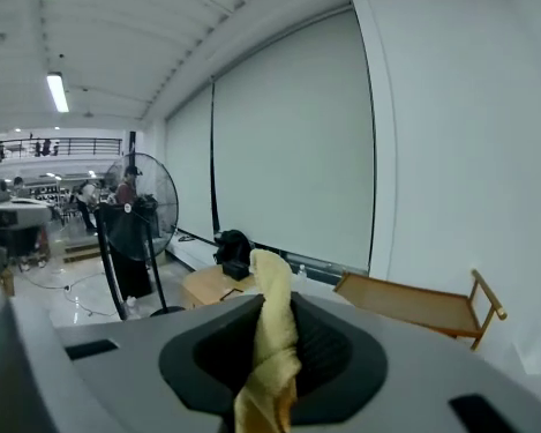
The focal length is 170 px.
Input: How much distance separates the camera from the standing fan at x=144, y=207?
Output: Approx. 3.8 feet
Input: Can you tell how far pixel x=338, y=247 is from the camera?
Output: Approx. 3.8 feet
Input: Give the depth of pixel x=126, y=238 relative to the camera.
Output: Approx. 3.7 feet
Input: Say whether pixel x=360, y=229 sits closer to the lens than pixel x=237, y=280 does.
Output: Yes
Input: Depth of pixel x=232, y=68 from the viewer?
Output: Approx. 5.2 feet
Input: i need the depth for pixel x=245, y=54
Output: Approx. 4.7 feet
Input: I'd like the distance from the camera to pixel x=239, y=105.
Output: Approx. 5.2 feet
